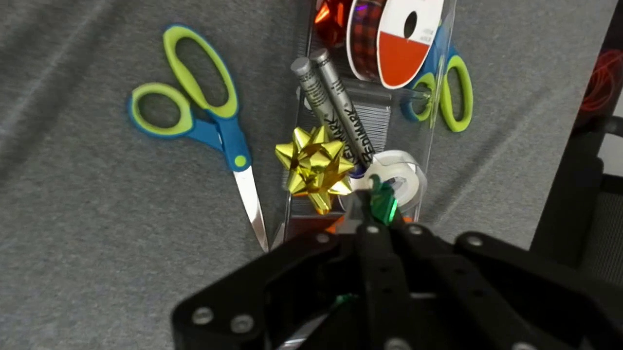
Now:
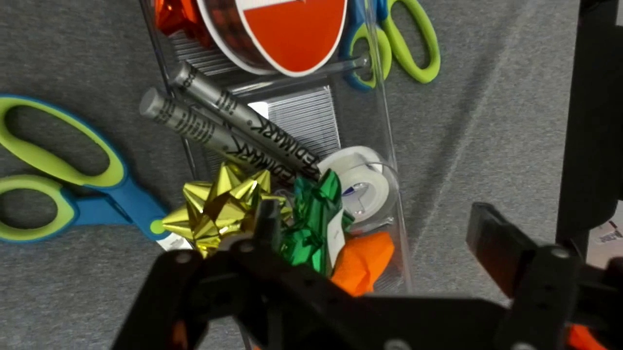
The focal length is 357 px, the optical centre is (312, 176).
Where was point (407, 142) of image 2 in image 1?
[427, 171]
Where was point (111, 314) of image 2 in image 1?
[176, 216]
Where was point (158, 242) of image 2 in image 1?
[235, 173]
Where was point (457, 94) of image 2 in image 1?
[473, 150]
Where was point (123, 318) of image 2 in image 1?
[183, 223]
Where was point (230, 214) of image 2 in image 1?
[319, 158]
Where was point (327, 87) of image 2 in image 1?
[388, 108]
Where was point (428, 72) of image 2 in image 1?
[460, 124]
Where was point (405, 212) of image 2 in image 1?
hidden
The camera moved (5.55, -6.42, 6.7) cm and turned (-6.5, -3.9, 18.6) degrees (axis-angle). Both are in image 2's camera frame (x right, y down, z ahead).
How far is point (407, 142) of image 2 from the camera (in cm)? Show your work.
In image 1: (427, 171)
Lens distortion: small
Corrected for the turn = (427, 171) rotated by (6.5, 3.9, -18.6) degrees = (441, 88)
Shift in y = 88 - 142 = -54 px
Pixels from centre = 88 - 176 = -88 px
Depth = (focal length × move down - pixels from centre × move ahead) / shift = (357 × (-6.42) - (-88) × 6.7) / (-54) = (-2291.94 - (-589.6)) / (-54) = -1702.34 / (-54) = 31.5 cm
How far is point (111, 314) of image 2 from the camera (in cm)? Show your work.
In image 1: (176, 216)
Lens distortion: small
Corrected for the turn = (176, 216) rotated by (6.5, 3.9, -18.6) degrees = (217, 212)
Shift in x = 217 - 111 = 106 px
Pixels from centre = 217 - 312 = -95 px
Depth = (focal length × move right - pixels from centre × move ahead) / shift = (357 × 5.55 - (-95) × 6.7) / 106 = (1981.35 - (-636.5)) / 106 = 2617.85 / 106 = 24.7 cm
